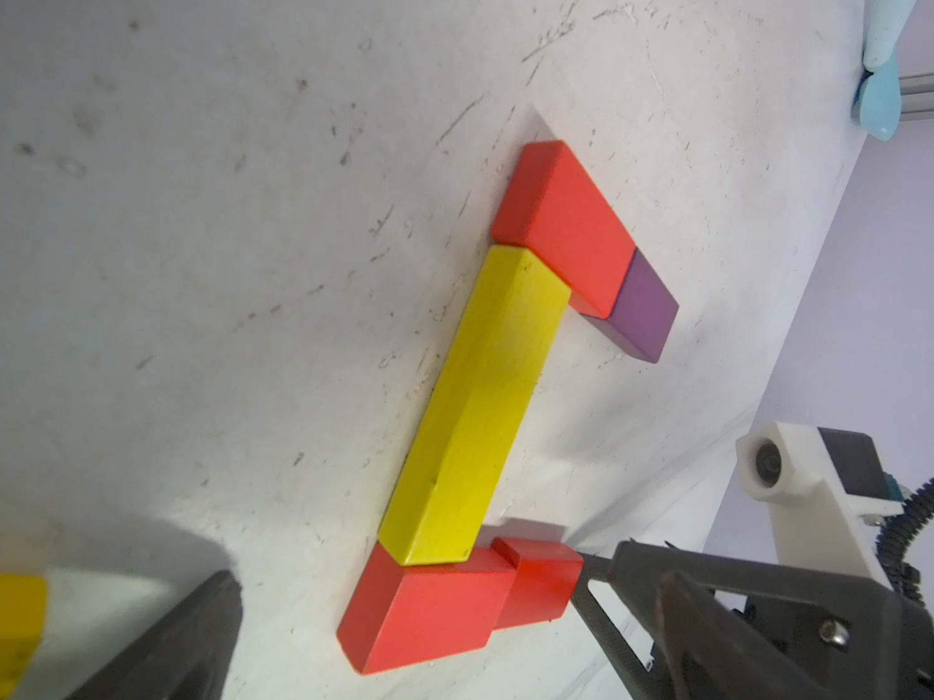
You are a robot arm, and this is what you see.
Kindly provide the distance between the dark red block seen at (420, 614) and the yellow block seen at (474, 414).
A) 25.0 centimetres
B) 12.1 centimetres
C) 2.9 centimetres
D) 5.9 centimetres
D) 5.9 centimetres

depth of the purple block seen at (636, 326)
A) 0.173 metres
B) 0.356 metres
A) 0.173 metres

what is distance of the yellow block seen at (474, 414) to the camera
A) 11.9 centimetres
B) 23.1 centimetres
A) 11.9 centimetres

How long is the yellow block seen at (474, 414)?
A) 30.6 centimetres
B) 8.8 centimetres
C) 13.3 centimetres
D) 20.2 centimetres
B) 8.8 centimetres

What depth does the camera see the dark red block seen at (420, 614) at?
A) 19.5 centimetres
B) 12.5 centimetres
B) 12.5 centimetres

